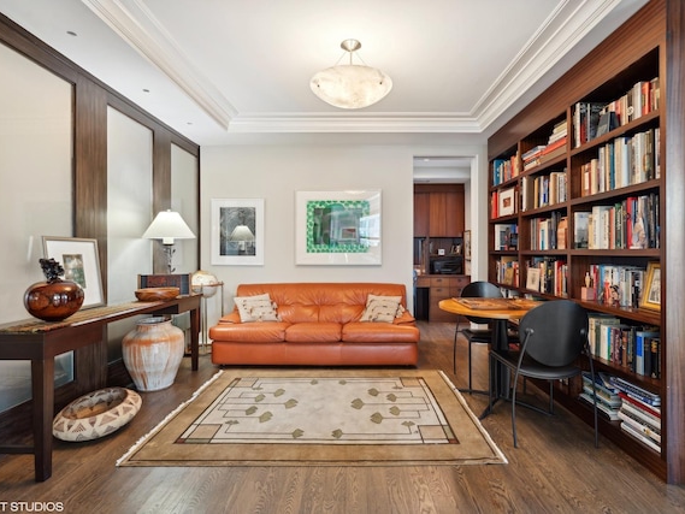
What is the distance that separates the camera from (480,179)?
4633 millimetres

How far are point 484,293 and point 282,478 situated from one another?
2418 mm

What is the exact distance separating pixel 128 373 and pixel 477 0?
4124 mm

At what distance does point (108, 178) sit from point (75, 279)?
0.99 meters

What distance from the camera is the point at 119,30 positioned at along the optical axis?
2.32 metres

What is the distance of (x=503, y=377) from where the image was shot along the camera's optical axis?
2739 mm

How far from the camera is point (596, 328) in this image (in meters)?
2.41

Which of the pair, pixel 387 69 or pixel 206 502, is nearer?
pixel 206 502

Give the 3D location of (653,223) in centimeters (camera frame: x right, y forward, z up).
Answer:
(183, 201, 20)

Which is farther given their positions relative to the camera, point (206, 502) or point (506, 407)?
point (506, 407)

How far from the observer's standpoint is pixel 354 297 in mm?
4357

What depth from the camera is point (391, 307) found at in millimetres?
3983

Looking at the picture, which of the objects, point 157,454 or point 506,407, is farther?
point 506,407

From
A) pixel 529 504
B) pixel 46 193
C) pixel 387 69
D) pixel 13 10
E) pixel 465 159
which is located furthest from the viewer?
pixel 465 159

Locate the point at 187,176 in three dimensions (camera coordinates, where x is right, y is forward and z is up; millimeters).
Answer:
(-1951, 4492, 1018)

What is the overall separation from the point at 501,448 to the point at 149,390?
282cm

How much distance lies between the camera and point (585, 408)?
2438mm

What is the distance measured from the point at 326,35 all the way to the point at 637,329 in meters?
2.90

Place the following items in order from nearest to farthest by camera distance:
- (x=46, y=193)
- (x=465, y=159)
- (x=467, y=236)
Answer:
(x=46, y=193)
(x=465, y=159)
(x=467, y=236)

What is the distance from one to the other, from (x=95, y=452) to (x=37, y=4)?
2.64m

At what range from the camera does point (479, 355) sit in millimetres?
4070

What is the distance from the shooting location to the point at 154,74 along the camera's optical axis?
282cm

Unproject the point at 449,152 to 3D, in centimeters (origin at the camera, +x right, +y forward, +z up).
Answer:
(143, 463, 139)
